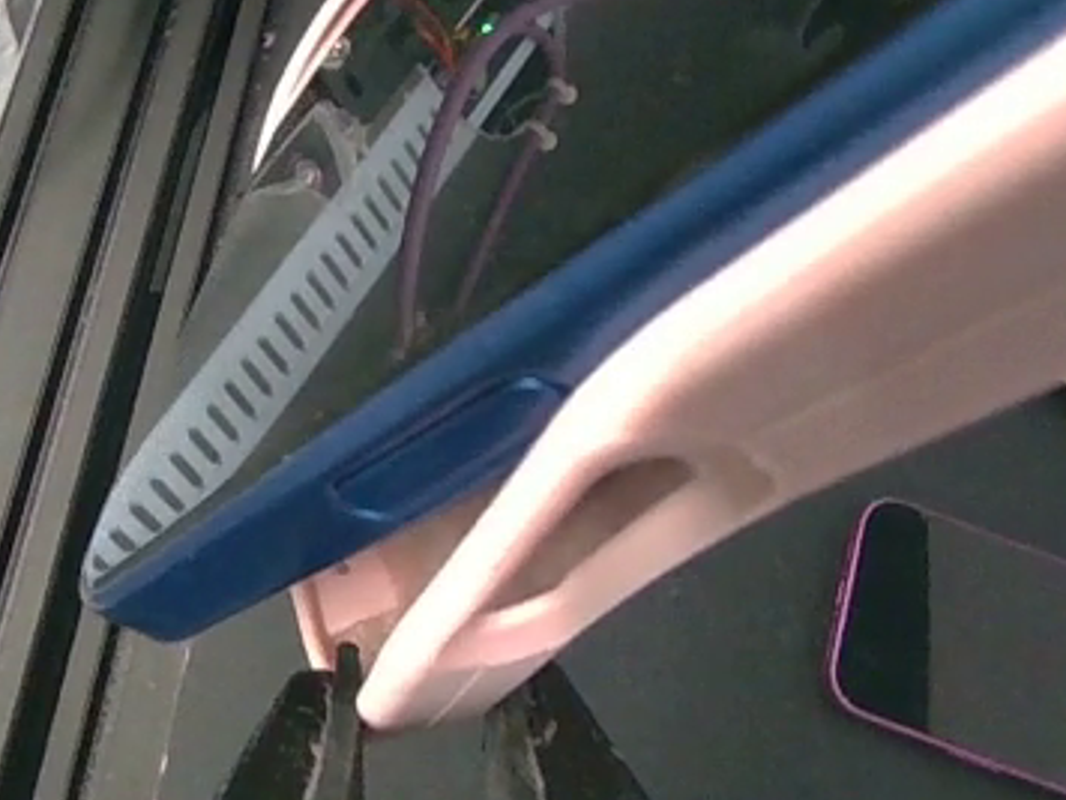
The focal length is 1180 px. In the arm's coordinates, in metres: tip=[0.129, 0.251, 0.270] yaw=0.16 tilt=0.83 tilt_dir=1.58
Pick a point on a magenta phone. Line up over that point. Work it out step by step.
Magenta phone: at (986, 648)
Going straight down, the gripper lands at: (426, 723)
Gap right in the picture ~ 0.221 m
Gap up in the picture ~ 0.032 m
Picture right, in the arm's axes = (cos(yaw), sin(yaw)) = (cos(0.16), sin(0.16)) = (0.987, 0.159)
Picture up, in the arm's axes = (-sin(yaw), cos(yaw)) = (-0.159, 0.987)
Move = gap right * picture right + gap up * picture up = 0.221 * (0.987, 0.159) + 0.032 * (-0.159, 0.987) = (0.213, 0.067) m
New position = tip + move = (0.129, 0.251) + (0.213, 0.067) = (0.342, 0.318) m
Length of the move = sqrt(0.213**2 + 0.067**2) = 0.223 m
Lined up to begin with (within 0.02 m)? 0.223 >= 0.02, so no
